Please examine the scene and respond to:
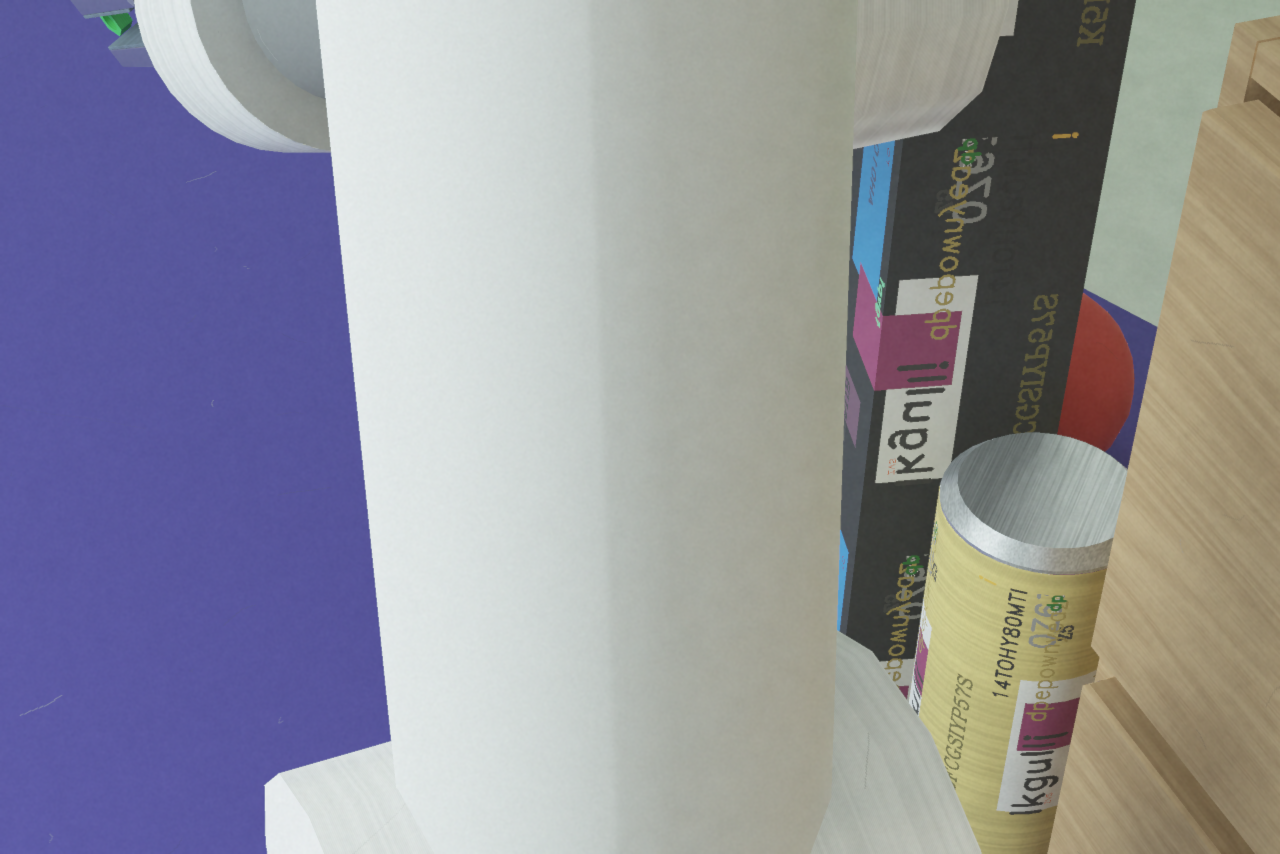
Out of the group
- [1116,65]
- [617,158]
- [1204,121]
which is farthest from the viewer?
[1116,65]

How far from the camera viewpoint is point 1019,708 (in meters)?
0.572

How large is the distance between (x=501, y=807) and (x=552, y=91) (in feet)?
0.397

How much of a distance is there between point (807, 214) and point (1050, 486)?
0.274 meters

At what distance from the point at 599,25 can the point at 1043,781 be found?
36.3cm

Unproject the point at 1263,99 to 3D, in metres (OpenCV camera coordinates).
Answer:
(0.115, -0.060, 0.414)

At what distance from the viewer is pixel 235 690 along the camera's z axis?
68.5cm

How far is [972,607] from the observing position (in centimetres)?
55.9

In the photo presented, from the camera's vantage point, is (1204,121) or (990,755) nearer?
(1204,121)

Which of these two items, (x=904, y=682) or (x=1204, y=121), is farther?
(x=904, y=682)

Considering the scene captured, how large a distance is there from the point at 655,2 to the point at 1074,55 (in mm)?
280

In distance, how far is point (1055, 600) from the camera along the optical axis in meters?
0.548

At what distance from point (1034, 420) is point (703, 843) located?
0.279m

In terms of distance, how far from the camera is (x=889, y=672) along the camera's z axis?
65.4 centimetres

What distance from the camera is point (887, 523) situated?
0.617m

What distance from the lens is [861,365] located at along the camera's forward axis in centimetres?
59.9

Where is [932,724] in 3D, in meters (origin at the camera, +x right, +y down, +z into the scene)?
(0.077, 0.079, 0.593)

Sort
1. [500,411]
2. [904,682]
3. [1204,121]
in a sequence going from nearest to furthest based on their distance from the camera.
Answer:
[500,411] < [1204,121] < [904,682]

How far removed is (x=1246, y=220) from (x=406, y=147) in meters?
0.175

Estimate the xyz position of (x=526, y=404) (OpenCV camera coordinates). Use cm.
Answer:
(-1.5, -0.3, 30.4)

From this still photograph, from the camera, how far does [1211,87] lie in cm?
251.9

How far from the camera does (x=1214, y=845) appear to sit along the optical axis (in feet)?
1.503

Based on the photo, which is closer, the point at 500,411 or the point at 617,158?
the point at 617,158
